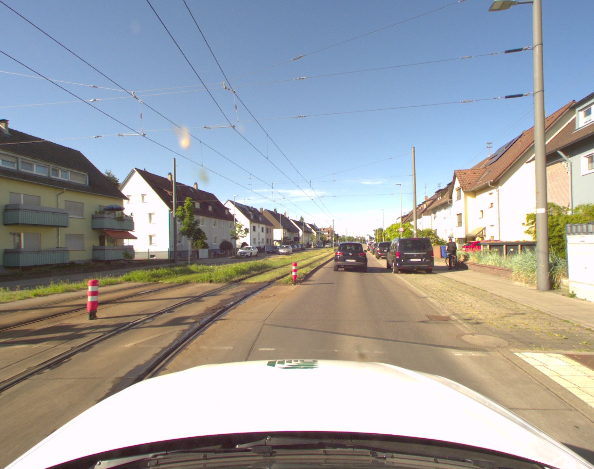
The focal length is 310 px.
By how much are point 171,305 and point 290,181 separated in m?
22.4

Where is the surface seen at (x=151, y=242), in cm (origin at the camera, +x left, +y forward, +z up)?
(1892, 3967, -112)

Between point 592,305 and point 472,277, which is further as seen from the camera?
point 472,277

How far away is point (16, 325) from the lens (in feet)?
19.5

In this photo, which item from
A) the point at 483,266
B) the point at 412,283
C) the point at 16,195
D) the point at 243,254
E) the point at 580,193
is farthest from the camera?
the point at 243,254

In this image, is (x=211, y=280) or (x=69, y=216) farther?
(x=69, y=216)

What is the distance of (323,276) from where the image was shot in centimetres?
1464

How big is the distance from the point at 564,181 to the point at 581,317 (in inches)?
641

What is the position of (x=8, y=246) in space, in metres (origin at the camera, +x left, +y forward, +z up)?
(19.86, 20.77, -0.79)

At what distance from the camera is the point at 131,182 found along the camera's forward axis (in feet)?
132

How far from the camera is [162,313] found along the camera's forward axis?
6.79 metres

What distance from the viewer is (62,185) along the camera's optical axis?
2452 cm

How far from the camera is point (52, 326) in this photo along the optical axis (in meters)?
5.74

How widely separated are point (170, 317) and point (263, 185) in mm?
23802

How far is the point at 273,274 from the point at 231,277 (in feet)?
7.76

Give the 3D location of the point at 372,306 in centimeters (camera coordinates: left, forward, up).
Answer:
(-187, 775, -176)

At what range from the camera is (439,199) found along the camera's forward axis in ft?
156

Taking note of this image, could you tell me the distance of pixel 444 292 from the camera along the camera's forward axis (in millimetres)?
9931

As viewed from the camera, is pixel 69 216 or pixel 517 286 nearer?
pixel 517 286

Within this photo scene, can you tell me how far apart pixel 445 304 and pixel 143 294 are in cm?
867

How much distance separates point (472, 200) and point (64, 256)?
36.2 m

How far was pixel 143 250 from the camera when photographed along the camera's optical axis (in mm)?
39575

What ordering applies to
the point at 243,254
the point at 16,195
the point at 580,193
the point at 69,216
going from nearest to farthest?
the point at 580,193 < the point at 16,195 < the point at 69,216 < the point at 243,254
